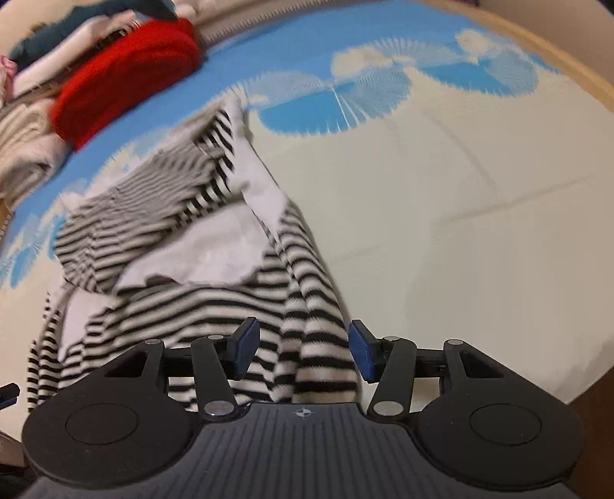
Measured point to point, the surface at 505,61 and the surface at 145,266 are 28 inches apart.
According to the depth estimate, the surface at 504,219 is 9 inches from the camera.
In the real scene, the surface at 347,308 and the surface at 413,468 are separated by 8 inches, point to point.
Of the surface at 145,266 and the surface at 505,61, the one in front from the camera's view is the surface at 145,266.
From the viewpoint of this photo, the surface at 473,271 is 9 inches away.
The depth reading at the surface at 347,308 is 9 inches.
